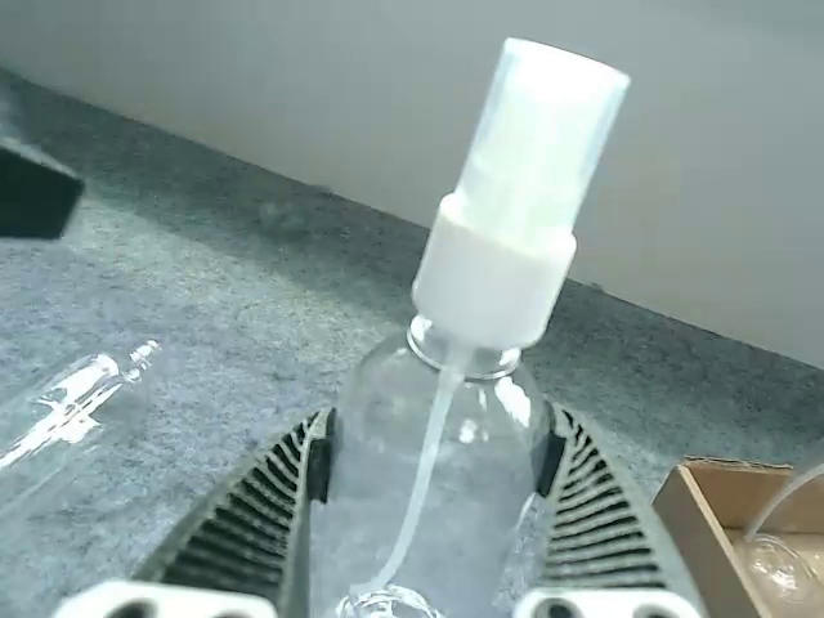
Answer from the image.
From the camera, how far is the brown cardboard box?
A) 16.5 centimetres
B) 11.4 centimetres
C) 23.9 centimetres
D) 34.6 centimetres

C

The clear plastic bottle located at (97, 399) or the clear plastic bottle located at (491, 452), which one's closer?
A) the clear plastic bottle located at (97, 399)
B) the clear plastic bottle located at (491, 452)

B

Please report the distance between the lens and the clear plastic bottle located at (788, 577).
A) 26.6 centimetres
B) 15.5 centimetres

A

